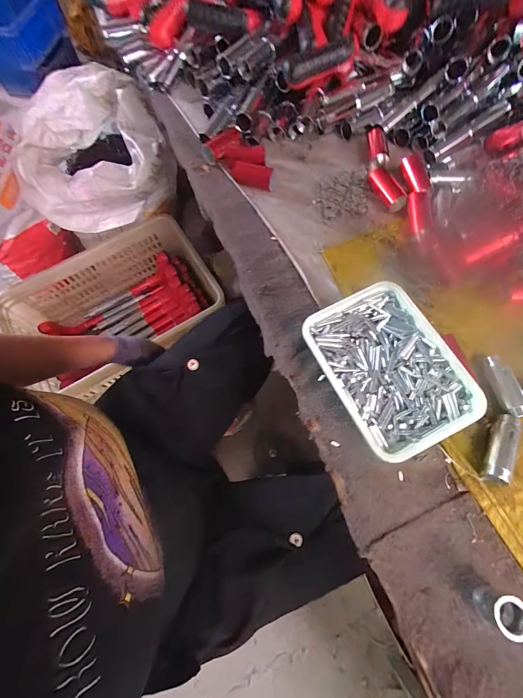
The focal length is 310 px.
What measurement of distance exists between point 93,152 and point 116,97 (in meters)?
0.341

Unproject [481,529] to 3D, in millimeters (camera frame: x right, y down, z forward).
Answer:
(218, 179, 309)

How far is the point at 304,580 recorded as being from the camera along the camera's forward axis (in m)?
0.406

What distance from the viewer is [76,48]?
1873mm

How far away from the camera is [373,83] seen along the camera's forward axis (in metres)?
0.498

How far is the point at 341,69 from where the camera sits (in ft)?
1.606

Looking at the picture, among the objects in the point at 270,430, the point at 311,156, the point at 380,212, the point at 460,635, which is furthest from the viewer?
the point at 270,430

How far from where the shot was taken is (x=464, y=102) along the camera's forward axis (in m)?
0.468

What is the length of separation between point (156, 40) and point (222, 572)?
0.905m

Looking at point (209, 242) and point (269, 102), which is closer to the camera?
point (269, 102)

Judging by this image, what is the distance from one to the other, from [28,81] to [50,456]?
245.9 cm

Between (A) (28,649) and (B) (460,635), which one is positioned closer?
(A) (28,649)

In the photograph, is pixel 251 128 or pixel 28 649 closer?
pixel 28 649

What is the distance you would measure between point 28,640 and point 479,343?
480mm

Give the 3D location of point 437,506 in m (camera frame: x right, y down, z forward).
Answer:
(0.180, 0.160, 0.316)

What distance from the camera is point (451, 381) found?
0.325 metres

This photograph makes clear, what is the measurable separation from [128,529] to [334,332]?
27.2 cm

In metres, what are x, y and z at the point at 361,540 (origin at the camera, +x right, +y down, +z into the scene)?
(0.101, 0.193, 0.312)

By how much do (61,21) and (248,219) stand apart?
243.4 cm

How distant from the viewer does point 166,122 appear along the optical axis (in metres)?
0.621

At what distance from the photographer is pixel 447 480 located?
324mm

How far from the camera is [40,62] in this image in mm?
1669

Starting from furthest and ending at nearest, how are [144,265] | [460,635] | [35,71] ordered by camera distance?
[35,71]
[144,265]
[460,635]
